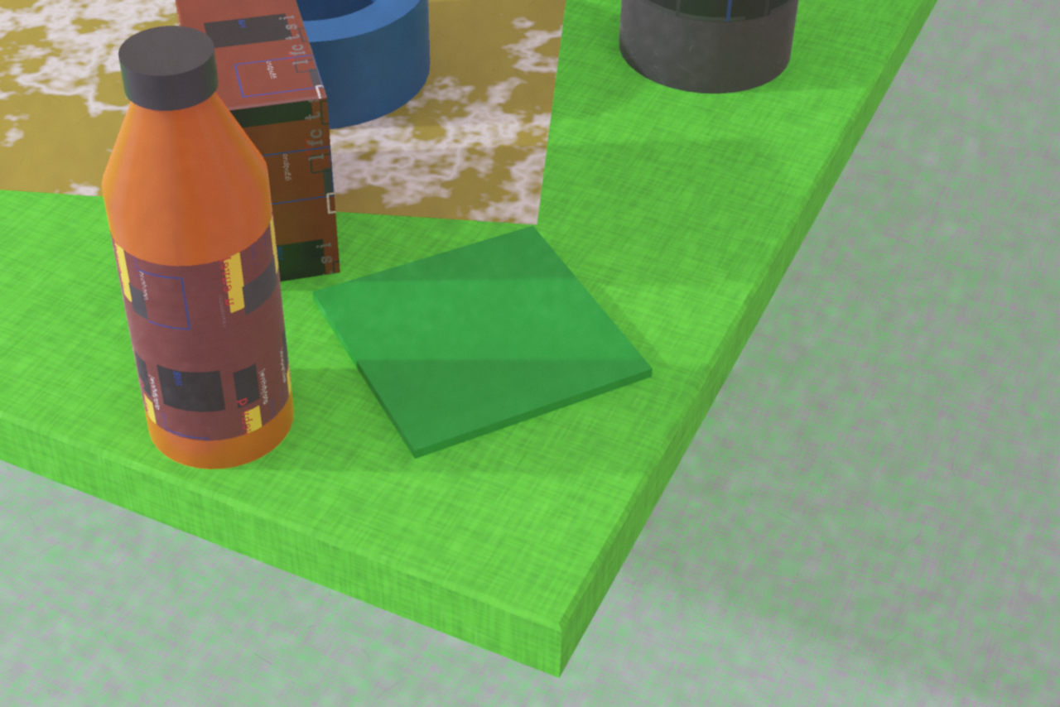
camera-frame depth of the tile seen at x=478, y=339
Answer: 654 millimeters
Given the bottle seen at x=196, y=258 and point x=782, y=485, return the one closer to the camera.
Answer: the bottle seen at x=196, y=258
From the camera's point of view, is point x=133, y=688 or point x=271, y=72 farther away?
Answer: point x=133, y=688
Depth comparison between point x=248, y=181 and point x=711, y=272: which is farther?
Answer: point x=711, y=272
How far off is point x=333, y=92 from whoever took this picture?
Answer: 757 millimeters
